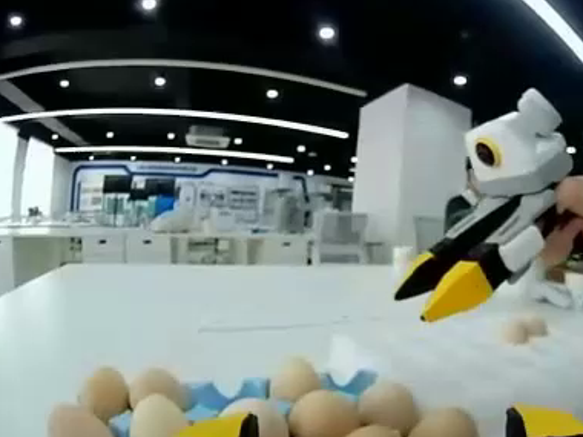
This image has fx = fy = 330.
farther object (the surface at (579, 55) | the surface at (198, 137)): the surface at (198, 137)
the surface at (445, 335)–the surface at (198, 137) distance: 651 centimetres
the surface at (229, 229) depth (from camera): 324 centimetres
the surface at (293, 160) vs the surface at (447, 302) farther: the surface at (293, 160)
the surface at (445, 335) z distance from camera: 33 centimetres
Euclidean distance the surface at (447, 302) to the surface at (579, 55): 300 centimetres
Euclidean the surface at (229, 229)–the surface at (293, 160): 366 centimetres
